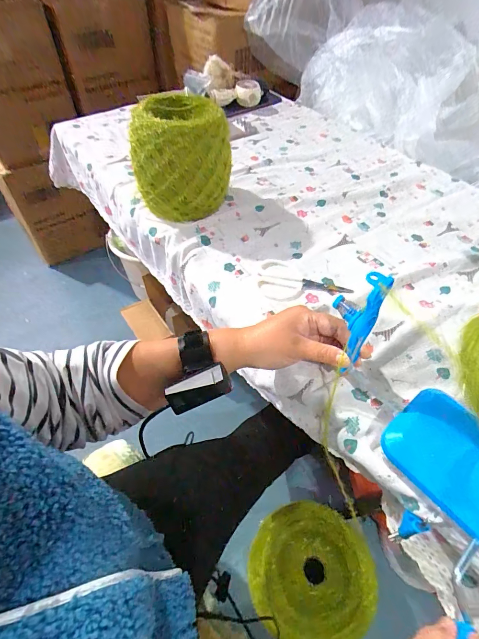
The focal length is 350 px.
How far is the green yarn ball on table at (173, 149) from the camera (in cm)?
56.4
